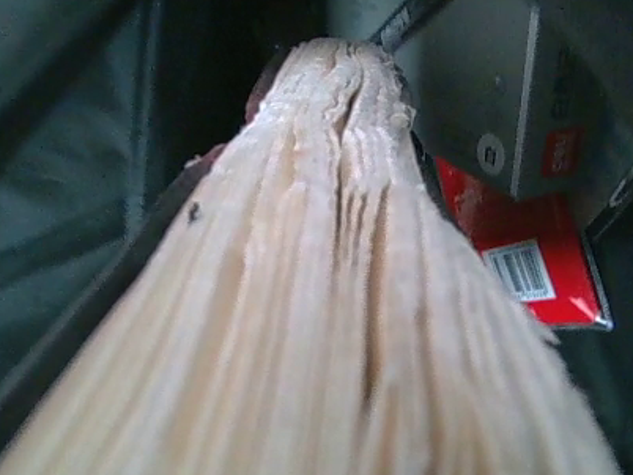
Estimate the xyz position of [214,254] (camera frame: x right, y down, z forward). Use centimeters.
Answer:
(-1.1, 0.2, 7.0)

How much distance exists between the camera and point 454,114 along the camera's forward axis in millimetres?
199

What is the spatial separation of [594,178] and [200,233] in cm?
15.5

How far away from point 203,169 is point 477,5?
13.0 cm

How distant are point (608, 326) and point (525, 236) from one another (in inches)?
1.59

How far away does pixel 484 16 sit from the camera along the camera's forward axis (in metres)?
0.180

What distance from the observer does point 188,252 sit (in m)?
0.071

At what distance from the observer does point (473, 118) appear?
0.624ft

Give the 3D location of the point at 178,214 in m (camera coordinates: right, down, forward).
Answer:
(-0.017, -0.003, 0.076)

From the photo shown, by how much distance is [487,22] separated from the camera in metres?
0.179

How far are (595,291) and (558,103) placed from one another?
0.211 feet

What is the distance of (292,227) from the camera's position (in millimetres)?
74

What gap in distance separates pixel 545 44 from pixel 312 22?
11.6 centimetres

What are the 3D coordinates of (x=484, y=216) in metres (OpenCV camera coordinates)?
(0.060, -0.008, 0.219)

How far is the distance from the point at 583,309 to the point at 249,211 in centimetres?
15.8

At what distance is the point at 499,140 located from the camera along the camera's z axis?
181mm

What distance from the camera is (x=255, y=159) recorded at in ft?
0.273

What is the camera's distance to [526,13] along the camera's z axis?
16.4cm
